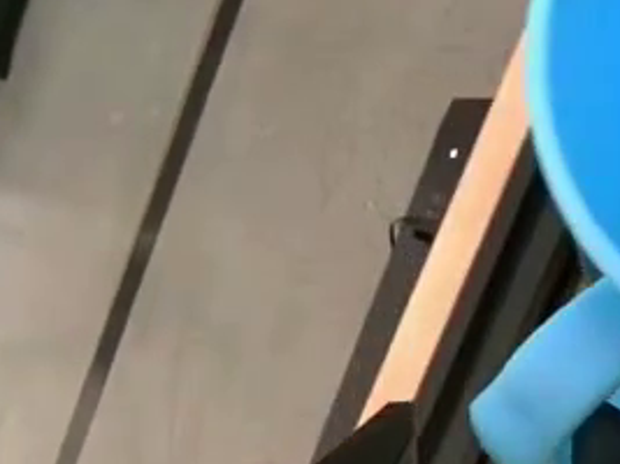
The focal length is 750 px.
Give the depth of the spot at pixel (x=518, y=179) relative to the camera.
Approximately 6.8 inches.
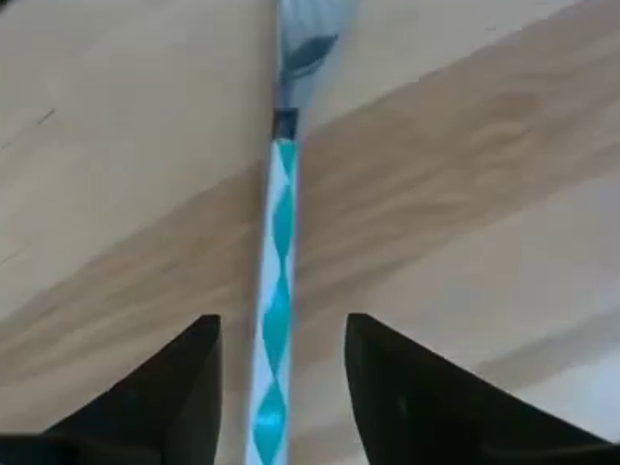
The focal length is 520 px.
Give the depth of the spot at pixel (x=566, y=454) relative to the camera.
Approximately 1.9 inches.
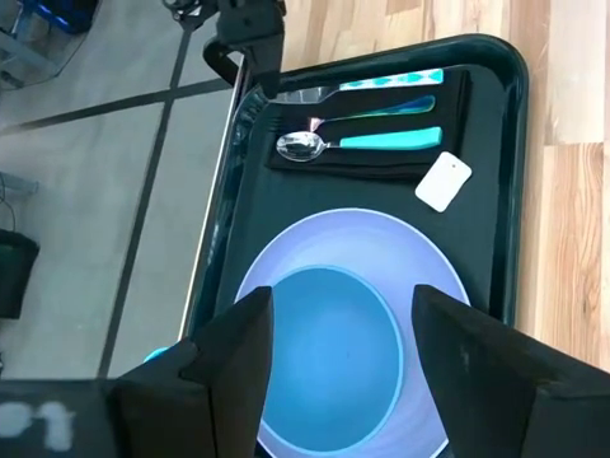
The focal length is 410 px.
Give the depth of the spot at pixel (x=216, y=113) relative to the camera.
Approximately 76.2 inches.
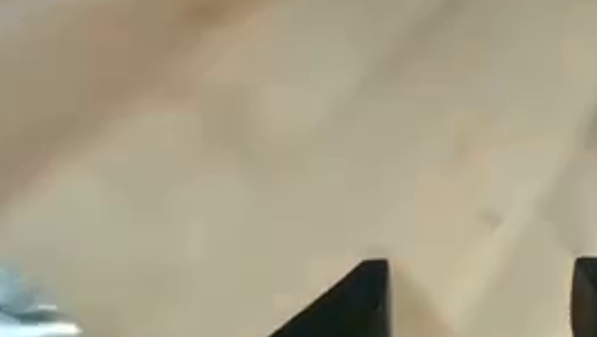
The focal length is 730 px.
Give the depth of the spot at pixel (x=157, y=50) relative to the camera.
Approximately 9.0 inches.
